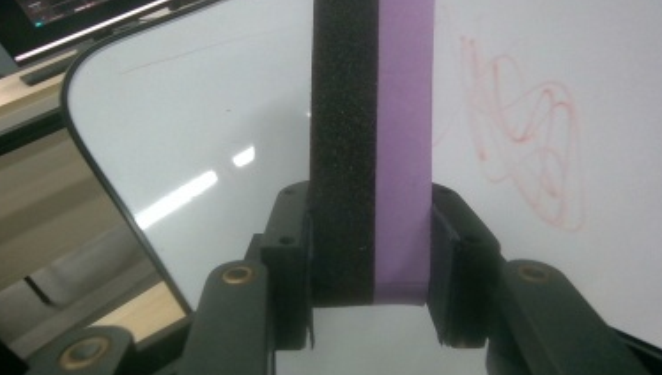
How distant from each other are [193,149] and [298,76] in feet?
0.208

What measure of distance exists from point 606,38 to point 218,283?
306mm

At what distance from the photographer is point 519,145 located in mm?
223

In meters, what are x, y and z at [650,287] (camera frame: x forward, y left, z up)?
(0.228, -0.190, -0.060)

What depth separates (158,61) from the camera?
180mm

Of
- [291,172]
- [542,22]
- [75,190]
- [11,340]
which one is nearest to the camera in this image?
[291,172]

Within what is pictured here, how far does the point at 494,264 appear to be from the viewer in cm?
7.6

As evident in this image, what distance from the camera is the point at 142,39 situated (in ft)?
0.592

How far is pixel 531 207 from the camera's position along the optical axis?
0.217 metres

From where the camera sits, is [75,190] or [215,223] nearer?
[215,223]

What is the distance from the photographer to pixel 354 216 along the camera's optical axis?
0.090m

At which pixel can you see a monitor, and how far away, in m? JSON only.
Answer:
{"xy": [59, 4], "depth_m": 1.296}

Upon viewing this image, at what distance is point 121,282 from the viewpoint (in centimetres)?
162.1

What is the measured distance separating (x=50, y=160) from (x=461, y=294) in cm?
134.5

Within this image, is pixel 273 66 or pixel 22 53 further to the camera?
pixel 22 53

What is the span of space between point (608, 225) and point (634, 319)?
0.055m

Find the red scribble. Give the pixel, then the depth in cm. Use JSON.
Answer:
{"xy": [526, 144], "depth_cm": 22.5}

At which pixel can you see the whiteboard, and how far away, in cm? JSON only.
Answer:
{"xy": [183, 137], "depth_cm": 17.5}

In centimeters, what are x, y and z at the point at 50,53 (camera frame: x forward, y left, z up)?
(137.0, 101.4, 48.3)

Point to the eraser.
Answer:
(374,137)

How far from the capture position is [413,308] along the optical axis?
7.34 inches
